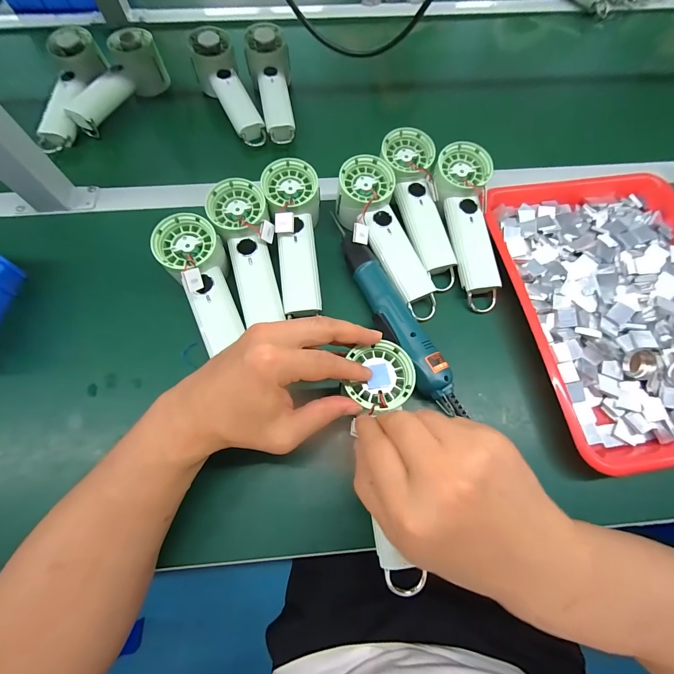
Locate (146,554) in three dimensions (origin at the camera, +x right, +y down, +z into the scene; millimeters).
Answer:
(-138, 158, 232)

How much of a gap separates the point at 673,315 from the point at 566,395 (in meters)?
0.172

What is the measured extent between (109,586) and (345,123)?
1.371 meters

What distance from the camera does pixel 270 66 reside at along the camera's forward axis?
47.7cm

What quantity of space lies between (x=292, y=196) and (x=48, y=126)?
0.378 m

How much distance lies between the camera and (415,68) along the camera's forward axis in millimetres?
1114

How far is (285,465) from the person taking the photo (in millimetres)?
322

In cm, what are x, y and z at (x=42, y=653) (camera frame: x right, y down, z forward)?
(-18.2, 19.5, 19.7)

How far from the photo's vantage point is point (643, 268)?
37.1 cm

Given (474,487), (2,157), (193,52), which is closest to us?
(474,487)

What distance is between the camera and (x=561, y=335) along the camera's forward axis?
0.332 metres

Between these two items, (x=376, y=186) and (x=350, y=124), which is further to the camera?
(x=350, y=124)

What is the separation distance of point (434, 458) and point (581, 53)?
1472 mm

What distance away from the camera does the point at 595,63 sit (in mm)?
1024

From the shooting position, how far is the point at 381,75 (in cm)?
112.2

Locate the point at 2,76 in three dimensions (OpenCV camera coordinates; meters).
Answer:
(-0.670, -0.522, 0.639)

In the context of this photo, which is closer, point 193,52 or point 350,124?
point 193,52

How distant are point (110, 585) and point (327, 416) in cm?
18.1

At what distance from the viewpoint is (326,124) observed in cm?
113.6

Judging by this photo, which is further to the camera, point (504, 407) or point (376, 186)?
point (376, 186)

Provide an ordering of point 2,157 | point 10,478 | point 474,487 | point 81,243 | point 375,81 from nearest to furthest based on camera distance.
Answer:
1. point 474,487
2. point 10,478
3. point 2,157
4. point 81,243
5. point 375,81

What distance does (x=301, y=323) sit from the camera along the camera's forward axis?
0.238 m

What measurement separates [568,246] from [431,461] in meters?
0.348
